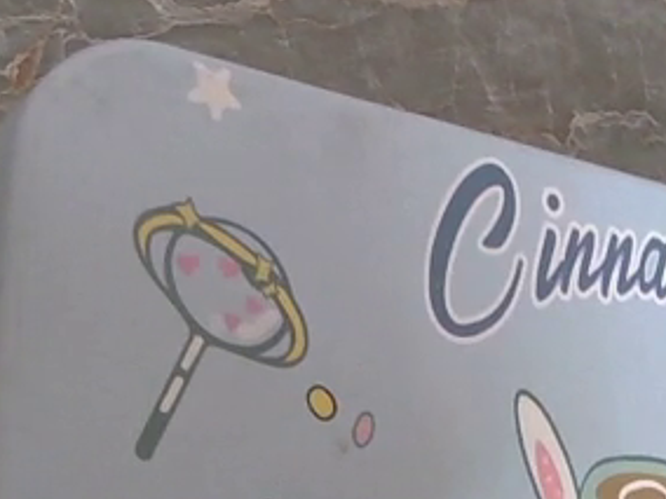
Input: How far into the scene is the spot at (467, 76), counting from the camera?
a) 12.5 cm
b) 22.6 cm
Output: b)
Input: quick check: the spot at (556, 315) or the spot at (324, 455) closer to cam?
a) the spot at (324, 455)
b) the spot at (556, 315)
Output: a)
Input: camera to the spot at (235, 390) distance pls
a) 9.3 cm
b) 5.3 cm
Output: a)
